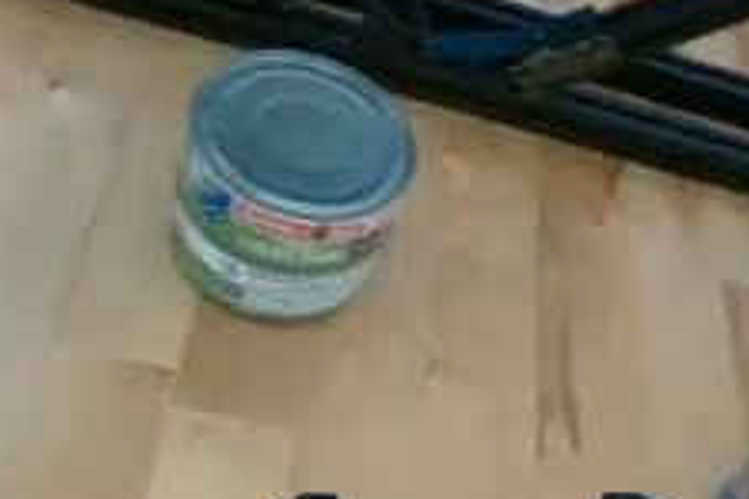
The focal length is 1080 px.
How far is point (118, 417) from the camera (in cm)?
37.0
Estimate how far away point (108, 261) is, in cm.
40.8
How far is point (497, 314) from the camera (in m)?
0.447
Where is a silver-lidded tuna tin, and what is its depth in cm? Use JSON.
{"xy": [301, 141], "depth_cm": 38.0}
